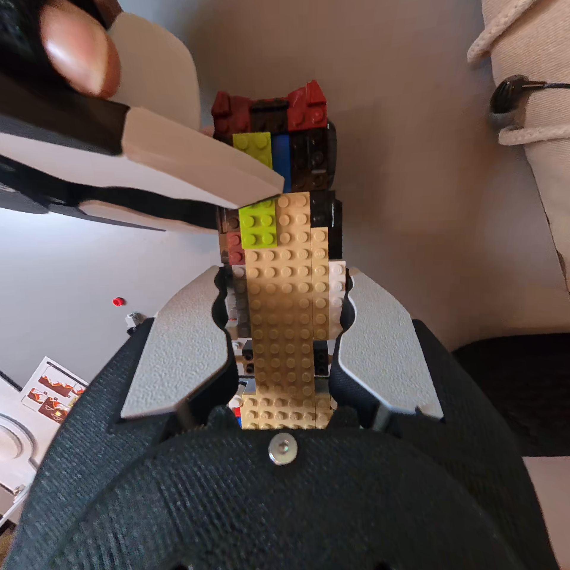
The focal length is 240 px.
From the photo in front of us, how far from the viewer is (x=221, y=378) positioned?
70 millimetres

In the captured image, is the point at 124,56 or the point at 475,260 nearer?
the point at 124,56

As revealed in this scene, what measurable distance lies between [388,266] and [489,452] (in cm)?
15.4

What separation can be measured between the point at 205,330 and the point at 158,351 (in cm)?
1.6

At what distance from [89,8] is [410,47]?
0.165 meters

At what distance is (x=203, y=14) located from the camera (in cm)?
14.6

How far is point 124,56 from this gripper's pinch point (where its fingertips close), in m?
0.107

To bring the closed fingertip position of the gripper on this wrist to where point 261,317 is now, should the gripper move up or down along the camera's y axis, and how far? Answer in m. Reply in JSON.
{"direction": "down", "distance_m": 0.025}

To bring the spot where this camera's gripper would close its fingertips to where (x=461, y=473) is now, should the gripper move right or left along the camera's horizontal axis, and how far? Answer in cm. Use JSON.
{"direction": "right", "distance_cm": 3.7}

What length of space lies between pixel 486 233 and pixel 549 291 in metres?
0.076

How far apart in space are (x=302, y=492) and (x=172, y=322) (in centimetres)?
6.7

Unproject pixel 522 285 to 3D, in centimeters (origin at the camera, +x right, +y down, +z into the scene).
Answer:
(18.9, 0.0, 19.1)

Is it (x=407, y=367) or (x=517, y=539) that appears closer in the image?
(x=517, y=539)

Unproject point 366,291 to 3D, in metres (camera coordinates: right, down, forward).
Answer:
(0.036, 0.003, 0.106)

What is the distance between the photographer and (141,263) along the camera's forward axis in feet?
0.678

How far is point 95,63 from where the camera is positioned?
6.2 cm

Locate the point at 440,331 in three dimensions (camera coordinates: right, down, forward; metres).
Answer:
(0.137, 0.041, 0.210)

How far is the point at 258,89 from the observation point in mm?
158

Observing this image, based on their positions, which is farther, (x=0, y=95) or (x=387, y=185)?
(x=387, y=185)

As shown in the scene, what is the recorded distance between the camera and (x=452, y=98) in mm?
153

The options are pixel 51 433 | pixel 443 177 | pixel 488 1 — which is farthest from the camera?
pixel 51 433

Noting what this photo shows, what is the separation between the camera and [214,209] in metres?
0.136

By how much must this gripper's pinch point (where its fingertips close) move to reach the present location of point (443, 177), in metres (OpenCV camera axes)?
(0.112, -0.067, 0.024)

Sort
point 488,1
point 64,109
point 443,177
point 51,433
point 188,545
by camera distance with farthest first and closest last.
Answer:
1. point 51,433
2. point 443,177
3. point 488,1
4. point 64,109
5. point 188,545

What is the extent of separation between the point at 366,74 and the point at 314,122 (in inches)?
3.66

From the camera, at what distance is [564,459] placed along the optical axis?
249 mm

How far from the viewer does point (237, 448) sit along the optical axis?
0.163 feet
